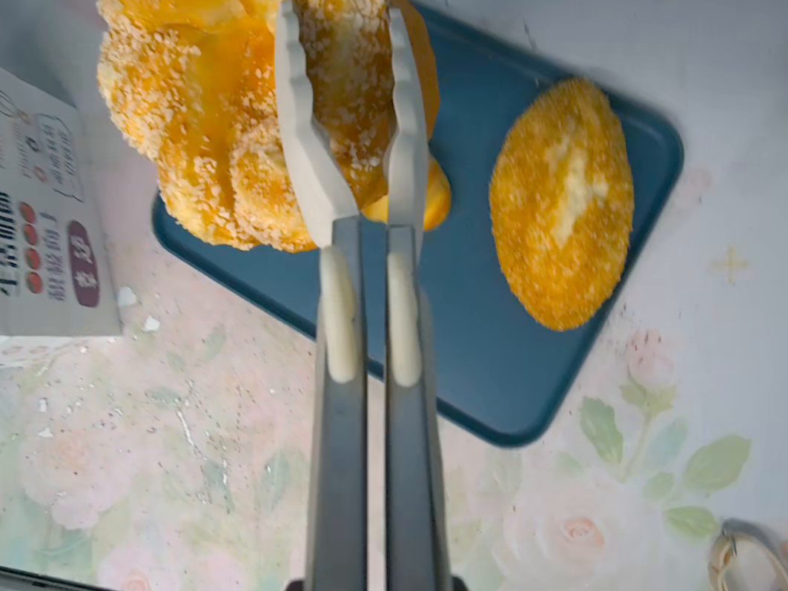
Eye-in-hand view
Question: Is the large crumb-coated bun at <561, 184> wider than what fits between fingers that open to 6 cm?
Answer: Yes.

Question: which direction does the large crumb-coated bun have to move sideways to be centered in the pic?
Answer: Left.

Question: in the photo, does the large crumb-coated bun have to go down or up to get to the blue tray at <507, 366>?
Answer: Down.

